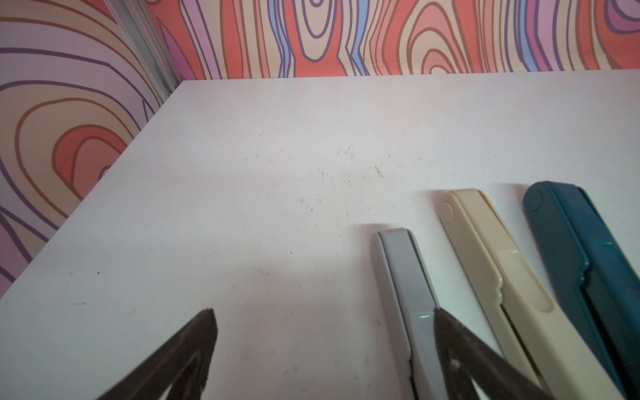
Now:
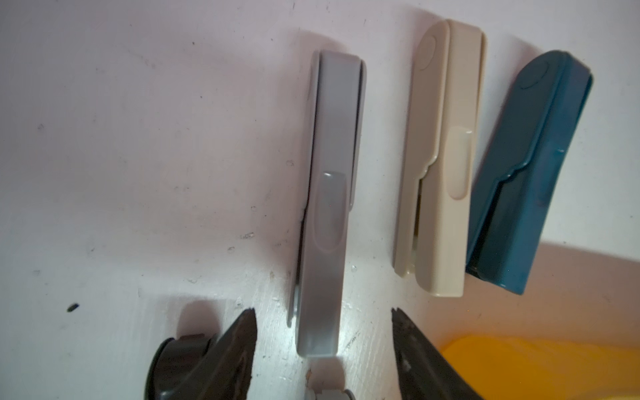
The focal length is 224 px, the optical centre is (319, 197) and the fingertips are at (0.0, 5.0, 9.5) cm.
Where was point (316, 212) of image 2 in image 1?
[422, 357]
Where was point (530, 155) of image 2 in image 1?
[585, 255]
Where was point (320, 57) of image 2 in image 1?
[379, 235]
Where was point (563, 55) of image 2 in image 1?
[545, 183]
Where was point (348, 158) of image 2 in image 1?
[430, 300]
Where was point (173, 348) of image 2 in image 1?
out of view
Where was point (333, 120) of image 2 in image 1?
[405, 273]
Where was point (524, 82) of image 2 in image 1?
[532, 206]
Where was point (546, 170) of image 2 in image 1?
[612, 261]
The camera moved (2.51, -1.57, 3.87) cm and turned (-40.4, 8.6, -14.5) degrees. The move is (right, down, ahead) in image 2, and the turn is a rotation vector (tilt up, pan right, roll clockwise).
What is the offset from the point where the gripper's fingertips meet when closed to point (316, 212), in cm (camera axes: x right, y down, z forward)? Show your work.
In image 1: (422, 357)
Lens distortion: small
Corrected for the turn = (422, 357) rotated by (40.4, -8.6, 14.5) degrees = (352, 188)
Parallax in x = 352 − 316 = 36 px
Pixels from centre = 352 − 319 = 33 px
Depth = (focal length × move right − pixels from centre × move ahead) / parallax = (224 × 2.51 − 33 × 3.87) / 36 = (562.24 − 127.71) / 36 = 434.53 / 36 = 12.1 cm
Right of the camera = (x − centre x) × depth / focal length = (316 − 319) × 12.1 / 224 = -0.2 cm
Down from the camera = (y − centre y) × depth / focal length = (212 − 197) × 12.1 / 224 = 0.8 cm
From the fingertips = (right, down, depth) − fingertips = (-0.2, 0.8, 12.1) − (0.0, 5.0, 9.5) = (-0.2, -4.2, 2.6) cm
Is that point where the fingertips would close? no
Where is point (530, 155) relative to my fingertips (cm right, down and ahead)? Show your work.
In image 1: (585, 255)
Lens distortion: small, but non-square pixels can throw off triangulation
Depth by eye ≈ 12.7 cm
Right of the camera ≈ 12.0 cm
Down from the camera ≈ -2.2 cm
From the fingertips = (right, down, depth) − fingertips = (12.0, -2.2, 12.7) − (0.0, 5.0, 9.5) = (12.0, -7.2, 3.2) cm
Is that point where the fingertips would close? no
